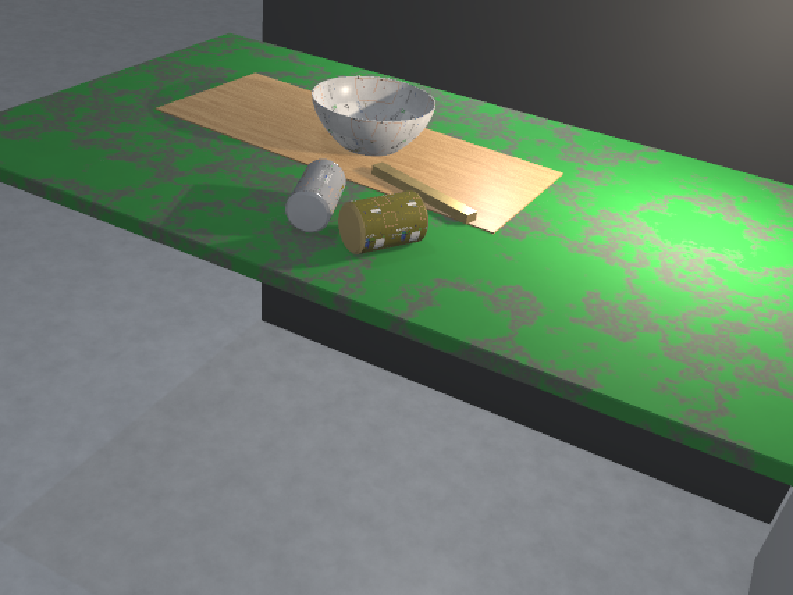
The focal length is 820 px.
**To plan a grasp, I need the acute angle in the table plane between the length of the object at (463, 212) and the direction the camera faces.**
Approx. 49°

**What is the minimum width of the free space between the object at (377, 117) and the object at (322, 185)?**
Approx. 13 cm

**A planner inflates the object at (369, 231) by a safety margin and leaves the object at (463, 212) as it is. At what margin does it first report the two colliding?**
Approx. 9 cm

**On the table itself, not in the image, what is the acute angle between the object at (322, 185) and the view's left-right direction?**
Approx. 82°

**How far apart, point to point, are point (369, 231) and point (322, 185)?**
Approx. 12 cm

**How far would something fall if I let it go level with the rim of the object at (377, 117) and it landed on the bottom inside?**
Approx. 8 cm

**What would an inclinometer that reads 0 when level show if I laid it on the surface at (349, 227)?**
Approx. 90°

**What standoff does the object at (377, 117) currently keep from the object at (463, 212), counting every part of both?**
Approx. 3 cm

